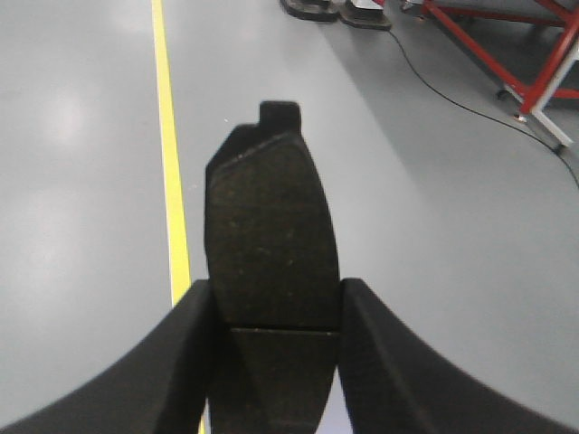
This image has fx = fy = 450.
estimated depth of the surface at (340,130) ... 2.11m
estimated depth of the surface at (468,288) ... 1.54m
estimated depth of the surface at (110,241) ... 1.38m
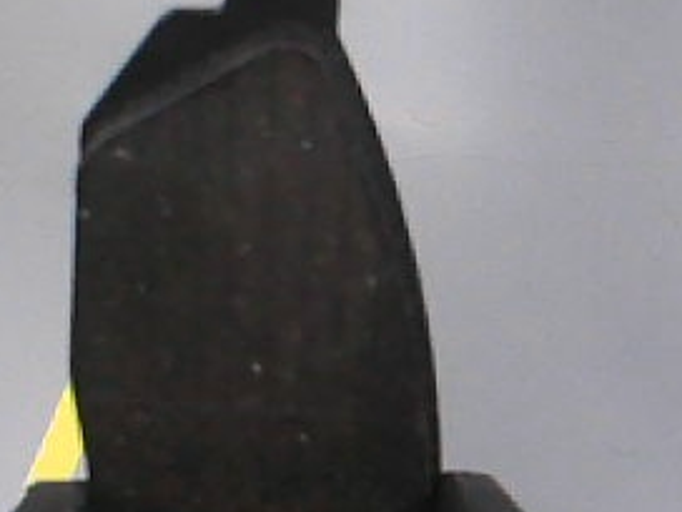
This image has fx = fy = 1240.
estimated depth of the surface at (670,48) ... 2.40m
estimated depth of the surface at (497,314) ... 1.76m
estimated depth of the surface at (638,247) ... 1.89m
